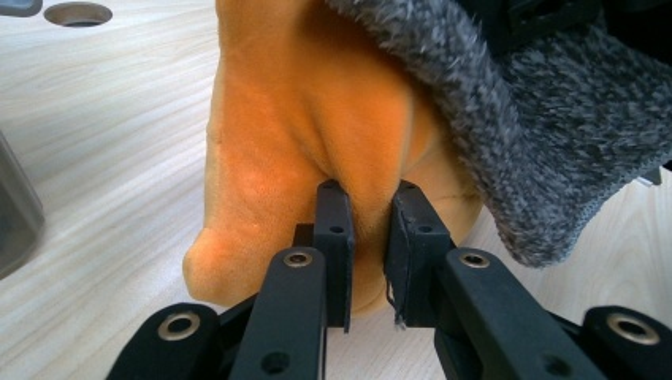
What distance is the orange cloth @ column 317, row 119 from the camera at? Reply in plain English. The orange cloth @ column 317, row 119 has a depth from the camera of 9.4 cm.
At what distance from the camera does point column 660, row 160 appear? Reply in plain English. The estimated depth of point column 660, row 160 from the camera is 10.7 cm.
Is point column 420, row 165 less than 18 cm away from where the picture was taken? yes
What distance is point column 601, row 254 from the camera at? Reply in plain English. The z-distance from the camera to point column 601, row 254 is 22.3 cm.
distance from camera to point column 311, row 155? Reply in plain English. The picture puts point column 311, row 155 at a depth of 9.7 cm.
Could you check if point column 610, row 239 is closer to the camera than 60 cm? yes
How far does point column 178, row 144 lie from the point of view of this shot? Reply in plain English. Looking through the camera, point column 178, row 144 is about 21.6 cm away.
